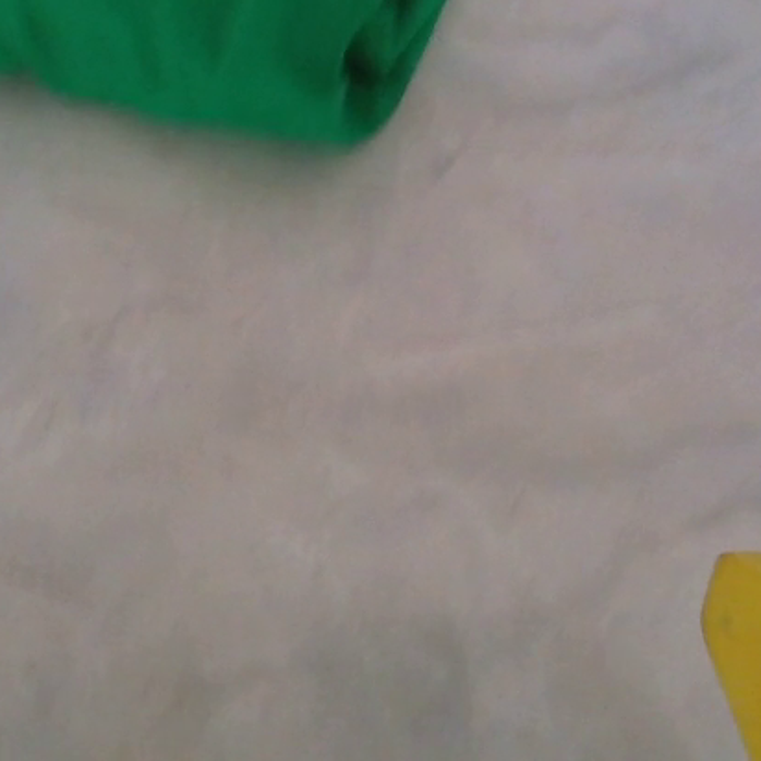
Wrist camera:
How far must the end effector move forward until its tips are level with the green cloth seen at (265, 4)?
About 9.9 centimeters
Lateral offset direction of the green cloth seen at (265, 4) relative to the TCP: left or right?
Left
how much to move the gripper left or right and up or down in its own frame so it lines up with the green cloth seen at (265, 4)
1.5 centimeters left and 6.5 centimeters up
